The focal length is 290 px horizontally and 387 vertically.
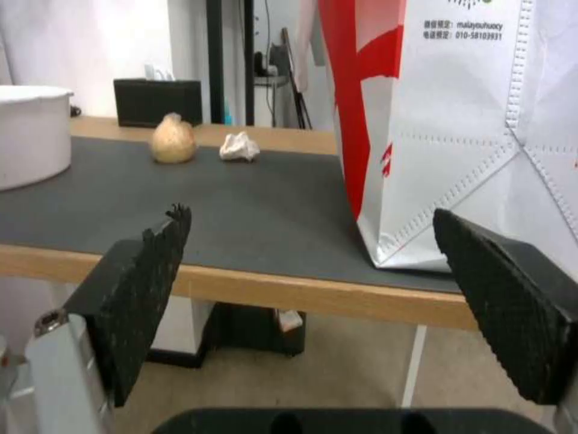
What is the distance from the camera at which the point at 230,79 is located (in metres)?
1.313

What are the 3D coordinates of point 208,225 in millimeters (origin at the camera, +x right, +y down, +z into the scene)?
(-95, 9, 341)

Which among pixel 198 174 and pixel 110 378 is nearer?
pixel 110 378

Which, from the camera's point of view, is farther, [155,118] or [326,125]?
[326,125]

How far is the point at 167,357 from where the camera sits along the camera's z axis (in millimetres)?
1236

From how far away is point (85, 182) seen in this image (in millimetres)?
454

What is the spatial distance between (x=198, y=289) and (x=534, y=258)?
24.4 cm

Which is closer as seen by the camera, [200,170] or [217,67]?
[200,170]

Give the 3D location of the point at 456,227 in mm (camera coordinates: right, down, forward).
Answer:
(62, 3, 109)

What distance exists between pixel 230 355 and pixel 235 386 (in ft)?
0.434

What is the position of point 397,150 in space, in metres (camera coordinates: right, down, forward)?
(0.090, -0.040, 0.247)

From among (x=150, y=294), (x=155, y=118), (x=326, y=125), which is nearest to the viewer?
(x=150, y=294)

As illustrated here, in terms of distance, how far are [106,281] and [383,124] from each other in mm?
224

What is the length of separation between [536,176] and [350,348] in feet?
4.065

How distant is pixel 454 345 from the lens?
1346mm

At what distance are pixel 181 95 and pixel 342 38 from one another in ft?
2.038

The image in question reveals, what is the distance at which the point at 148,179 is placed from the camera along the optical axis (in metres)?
0.472

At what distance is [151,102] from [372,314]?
2.516ft

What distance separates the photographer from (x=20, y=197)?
0.399 meters

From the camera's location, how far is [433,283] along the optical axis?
255 millimetres

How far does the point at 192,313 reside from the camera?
1.194 metres

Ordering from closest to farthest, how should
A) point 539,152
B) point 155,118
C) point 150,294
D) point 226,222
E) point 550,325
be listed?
point 550,325, point 150,294, point 539,152, point 226,222, point 155,118

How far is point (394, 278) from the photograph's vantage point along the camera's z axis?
0.260 meters
